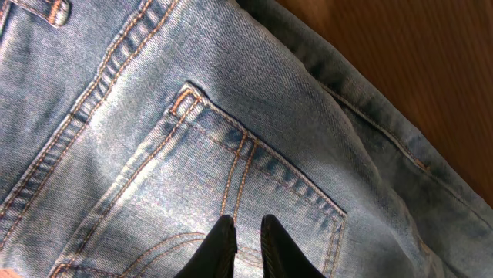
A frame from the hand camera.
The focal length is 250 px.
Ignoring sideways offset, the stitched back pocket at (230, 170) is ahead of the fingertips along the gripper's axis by 1.0 in.
